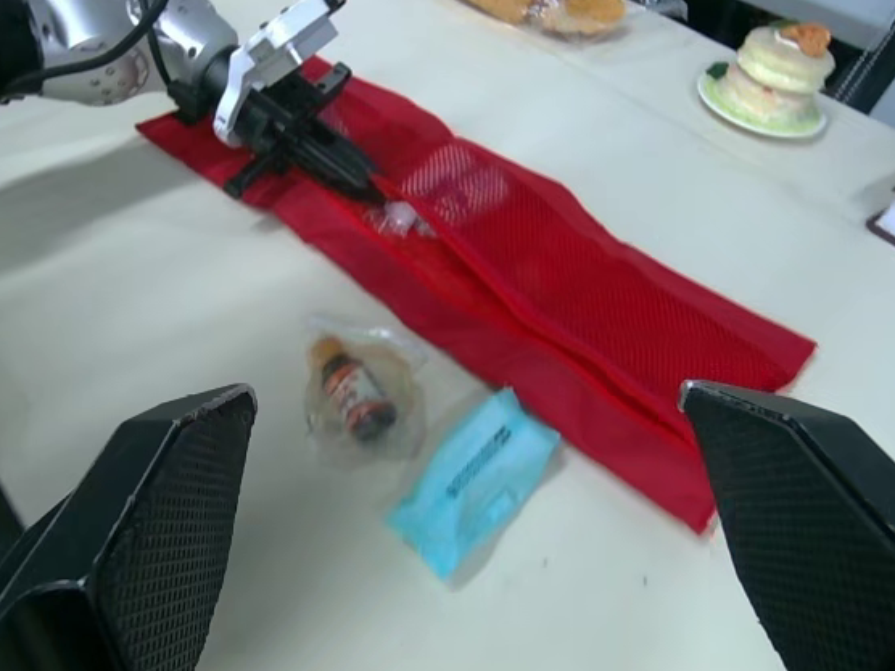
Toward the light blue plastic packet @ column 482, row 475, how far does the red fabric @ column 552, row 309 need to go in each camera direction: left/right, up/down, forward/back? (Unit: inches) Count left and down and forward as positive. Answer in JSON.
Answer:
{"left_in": 2.2, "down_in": 3.5, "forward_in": -3.5}
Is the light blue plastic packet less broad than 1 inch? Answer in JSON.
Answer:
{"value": false}
